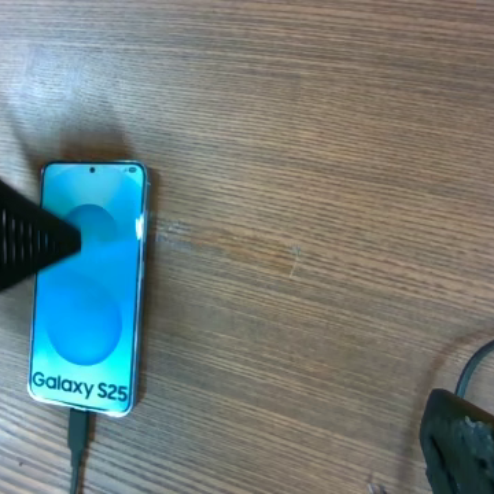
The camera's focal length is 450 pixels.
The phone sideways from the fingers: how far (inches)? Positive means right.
-2.7
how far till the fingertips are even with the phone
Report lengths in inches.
6.0
